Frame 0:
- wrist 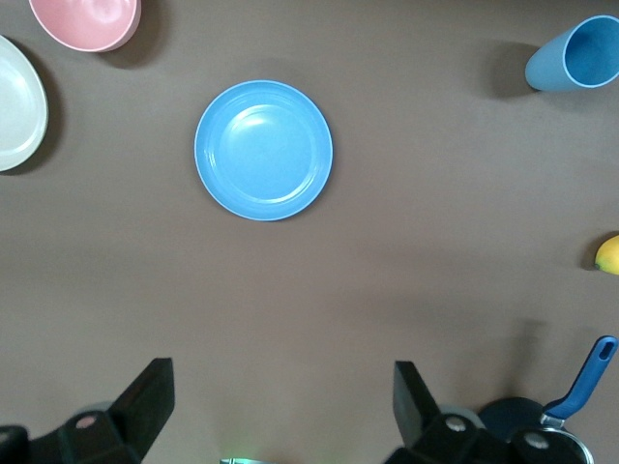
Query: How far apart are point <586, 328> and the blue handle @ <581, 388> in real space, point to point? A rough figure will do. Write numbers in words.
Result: Thirteen centimetres
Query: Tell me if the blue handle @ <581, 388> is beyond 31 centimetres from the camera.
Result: Yes
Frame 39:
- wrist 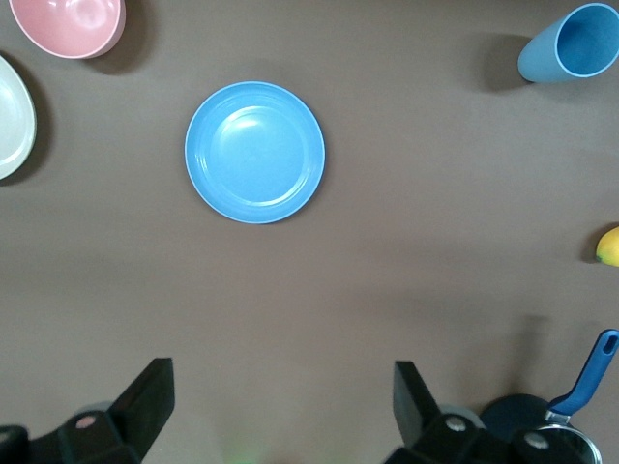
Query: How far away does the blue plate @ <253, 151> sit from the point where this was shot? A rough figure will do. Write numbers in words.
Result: Fifty-five centimetres
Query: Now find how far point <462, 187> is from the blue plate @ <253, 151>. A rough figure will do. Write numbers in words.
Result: Thirty-two centimetres
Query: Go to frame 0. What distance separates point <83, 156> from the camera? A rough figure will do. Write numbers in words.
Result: Fifty-six centimetres
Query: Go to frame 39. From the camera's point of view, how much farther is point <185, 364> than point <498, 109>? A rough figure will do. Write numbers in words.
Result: Nine centimetres
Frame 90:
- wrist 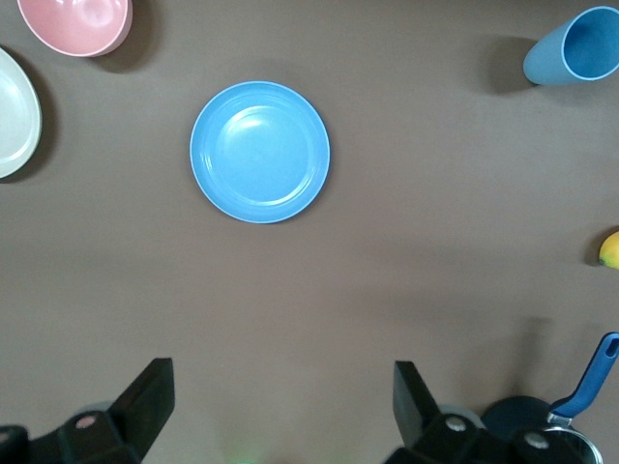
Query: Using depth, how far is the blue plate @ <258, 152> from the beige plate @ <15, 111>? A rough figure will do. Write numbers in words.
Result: Thirty-five centimetres
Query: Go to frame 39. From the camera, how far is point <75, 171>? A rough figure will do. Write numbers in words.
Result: Fifty-six centimetres
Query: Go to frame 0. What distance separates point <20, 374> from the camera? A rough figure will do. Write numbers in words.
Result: Sixty-four centimetres
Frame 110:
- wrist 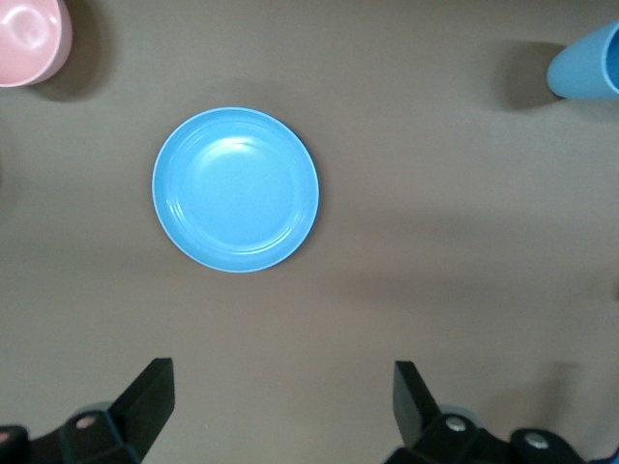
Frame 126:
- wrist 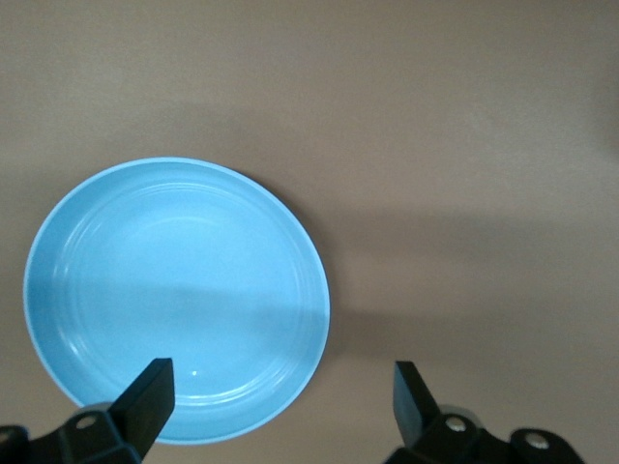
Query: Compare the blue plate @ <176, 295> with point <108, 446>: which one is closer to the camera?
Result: Point <108, 446>
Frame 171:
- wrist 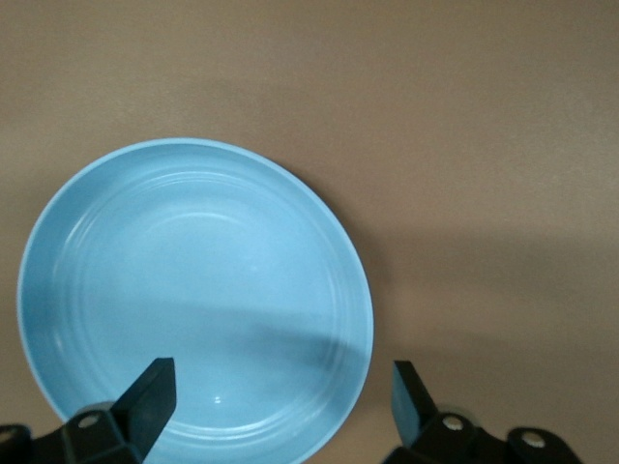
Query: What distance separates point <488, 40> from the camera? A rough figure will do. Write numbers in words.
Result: Nineteen centimetres
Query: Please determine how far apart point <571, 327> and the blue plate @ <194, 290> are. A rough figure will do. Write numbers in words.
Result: Twenty-two centimetres
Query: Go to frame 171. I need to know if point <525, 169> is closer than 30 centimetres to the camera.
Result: Yes
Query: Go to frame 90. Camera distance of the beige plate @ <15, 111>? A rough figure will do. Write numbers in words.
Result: Fifty-three centimetres
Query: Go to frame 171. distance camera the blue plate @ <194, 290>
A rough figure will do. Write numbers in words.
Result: Twenty-two centimetres
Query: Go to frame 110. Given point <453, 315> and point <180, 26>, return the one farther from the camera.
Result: Point <453, 315>
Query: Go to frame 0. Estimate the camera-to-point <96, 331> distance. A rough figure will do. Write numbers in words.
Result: Sixty-three centimetres
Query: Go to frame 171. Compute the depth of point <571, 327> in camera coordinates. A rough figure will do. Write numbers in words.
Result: Twenty-one centimetres
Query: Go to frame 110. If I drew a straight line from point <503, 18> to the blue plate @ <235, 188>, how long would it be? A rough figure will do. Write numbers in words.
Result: Thirty-seven centimetres
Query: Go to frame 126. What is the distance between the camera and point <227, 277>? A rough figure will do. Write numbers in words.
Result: Twenty-six centimetres
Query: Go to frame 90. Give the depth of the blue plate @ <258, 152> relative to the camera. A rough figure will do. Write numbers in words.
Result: Fifty-five centimetres
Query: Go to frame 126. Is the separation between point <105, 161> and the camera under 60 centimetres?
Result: Yes
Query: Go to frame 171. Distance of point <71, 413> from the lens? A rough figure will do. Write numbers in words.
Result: Twenty-two centimetres
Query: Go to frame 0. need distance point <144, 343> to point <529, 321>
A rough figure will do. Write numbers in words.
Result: Sixty-five centimetres
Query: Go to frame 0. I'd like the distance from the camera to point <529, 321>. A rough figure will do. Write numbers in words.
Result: Sixty-two centimetres
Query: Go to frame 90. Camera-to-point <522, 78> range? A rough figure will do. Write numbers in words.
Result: Fifty-three centimetres
